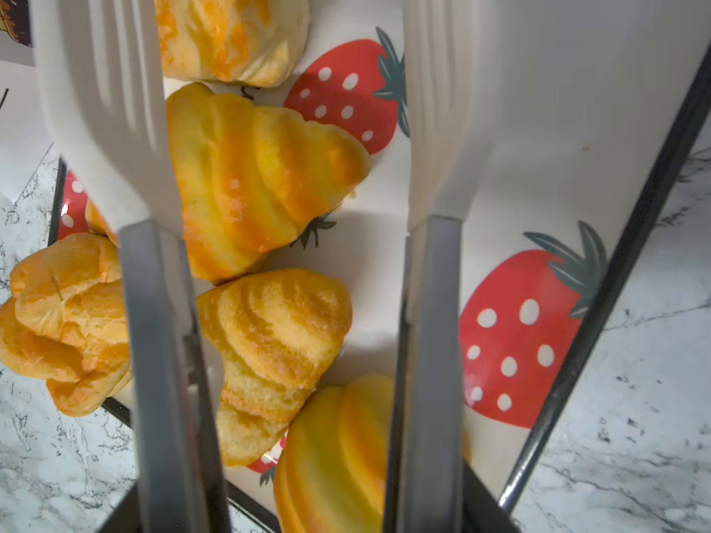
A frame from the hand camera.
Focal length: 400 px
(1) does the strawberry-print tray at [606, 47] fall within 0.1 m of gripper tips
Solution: no
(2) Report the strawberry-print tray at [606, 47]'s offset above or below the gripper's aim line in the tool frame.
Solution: 0.077 m up
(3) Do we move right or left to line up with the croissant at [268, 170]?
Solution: left
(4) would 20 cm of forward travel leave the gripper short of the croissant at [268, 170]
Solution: no
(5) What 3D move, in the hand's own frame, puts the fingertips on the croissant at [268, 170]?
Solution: 0.024 m left, 0.036 m up and 0.082 m forward
